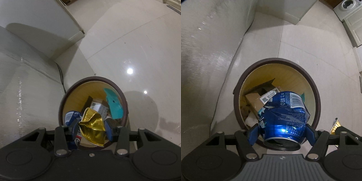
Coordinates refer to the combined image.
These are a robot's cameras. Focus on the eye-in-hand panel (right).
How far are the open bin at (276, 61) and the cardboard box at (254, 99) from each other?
approx. 5.4 inches
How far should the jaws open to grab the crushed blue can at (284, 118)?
approx. 2.7 inches
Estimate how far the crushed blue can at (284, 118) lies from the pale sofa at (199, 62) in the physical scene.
approx. 8.3 inches
